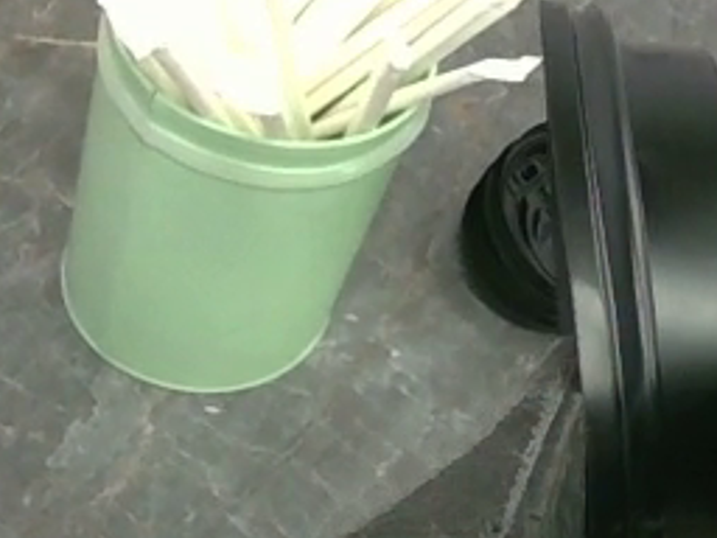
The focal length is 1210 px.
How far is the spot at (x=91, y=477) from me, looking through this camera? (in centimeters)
approximately 47.9 centimeters
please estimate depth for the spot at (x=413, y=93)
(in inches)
approximately 15.5 inches
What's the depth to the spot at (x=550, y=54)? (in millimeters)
approximately 139 millimeters
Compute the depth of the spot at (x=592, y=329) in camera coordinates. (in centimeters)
approximately 12.3 centimeters
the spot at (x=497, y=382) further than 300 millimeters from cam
yes
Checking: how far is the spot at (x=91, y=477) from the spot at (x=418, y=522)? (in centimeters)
approximately 40.4 centimeters
